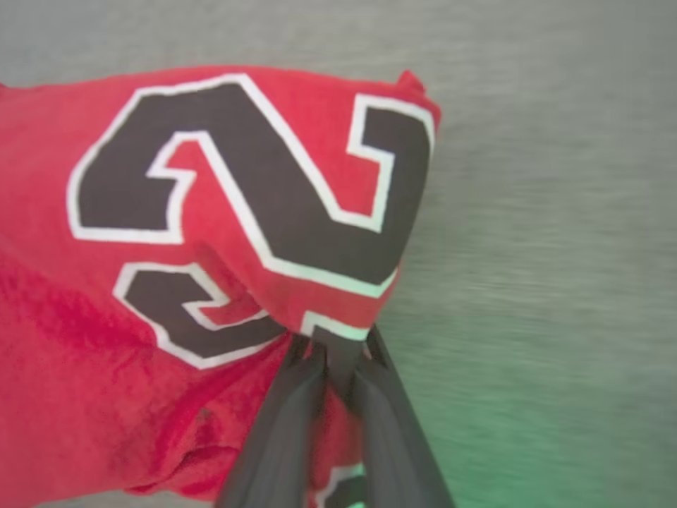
1. What's the range from the camera to the surface at column 572, row 219? Spell it out.
ten centimetres
2. How much further from the lens than the surface at column 536, row 461 is the surface at column 281, row 46? Spell it out.
five centimetres
3. Estimate the true distance between the surface at column 557, row 358 and the surface at column 572, row 219. Spell it out.
four centimetres
4. How far is the surface at column 498, row 330 located from the surface at column 536, row 461? Spell it out.
three centimetres
5. Ranking the surface at column 557, row 358 and the surface at column 614, row 35 by distance from the camera, which comes out farther?
the surface at column 614, row 35
6. Depth to the surface at column 525, row 365, please. Spell it out.
ten centimetres
7. How far into the scene is the surface at column 498, row 330, counting from the camera? Spell it out.
ten centimetres
